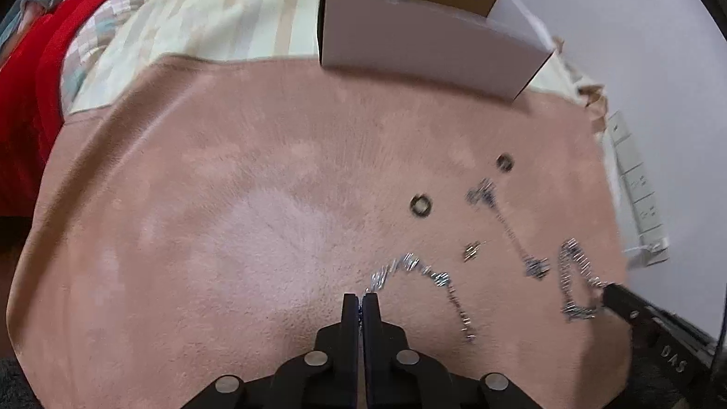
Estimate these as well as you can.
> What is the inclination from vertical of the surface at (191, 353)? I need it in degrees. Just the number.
90
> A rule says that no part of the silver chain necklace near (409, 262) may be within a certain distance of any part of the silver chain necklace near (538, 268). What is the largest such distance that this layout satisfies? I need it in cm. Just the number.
5.1
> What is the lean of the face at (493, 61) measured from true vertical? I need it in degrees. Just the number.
0
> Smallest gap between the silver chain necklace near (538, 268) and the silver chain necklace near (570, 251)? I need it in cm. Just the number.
1.3
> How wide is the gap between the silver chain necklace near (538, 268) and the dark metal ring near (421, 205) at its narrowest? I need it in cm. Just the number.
2.9
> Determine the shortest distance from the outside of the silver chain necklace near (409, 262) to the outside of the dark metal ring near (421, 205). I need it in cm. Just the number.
2.5
